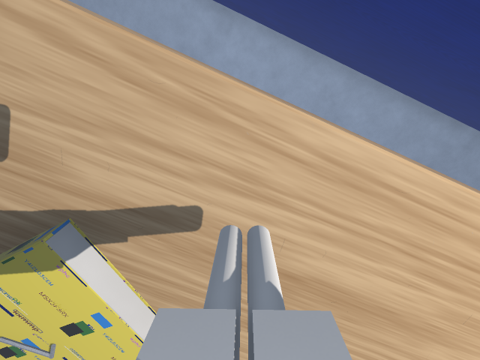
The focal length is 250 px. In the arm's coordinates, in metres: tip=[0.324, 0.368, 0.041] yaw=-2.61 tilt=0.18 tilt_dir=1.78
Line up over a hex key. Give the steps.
Hex key: at (29, 347)
Going straight down, the gripper lands at: (248, 205)
Error right in the picture ≈ -0.180 m
Error up in the picture ≈ -0.129 m
Picture right, in the arm's axes = (cos(yaw), sin(yaw)) = (cos(-2.61), sin(-2.61)) = (-0.862, -0.507)
Picture up, in the arm's axes = (-sin(yaw), cos(yaw)) = (0.507, -0.862)
Move = error right × picture right + error up × picture up = -0.180 × (-0.862, -0.507) + (-0.129) × (0.507, -0.862) = (0.090, 0.202) m
Target = tip + move = (0.324, 0.368) + (0.090, 0.202) = (0.414, 0.570) m
Length of the move = √(0.090² + 0.202²) = 0.221 m
Lined up before the move (within 0.02 m)? 0.221 ≥ 0.02, so no
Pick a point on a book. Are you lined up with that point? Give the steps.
Book: at (68, 301)
Going straight down, the gripper lands at: (248, 205)
Error right in the picture ≈ -0.129 m
Error up in the picture ≈ -0.071 m
Picture right, in the arm's axes = (cos(yaw), sin(yaw)) = (cos(-2.61), sin(-2.61)) = (-0.862, -0.507)
Picture up, in the arm's axes = (-sin(yaw), cos(yaw)) = (0.507, -0.862)
Move = error right × picture right + error up × picture up = -0.129 × (-0.862, -0.507) + (-0.071) × (0.507, -0.862) = (0.075, 0.127) m
Target = tip + move = (0.324, 0.368) + (0.075, 0.127) = (0.399, 0.495) m
Length of the move = √(0.075² + 0.127²) = 0.147 m
Lined up (within 0.02 m)? 0.147 ≥ 0.02, so no
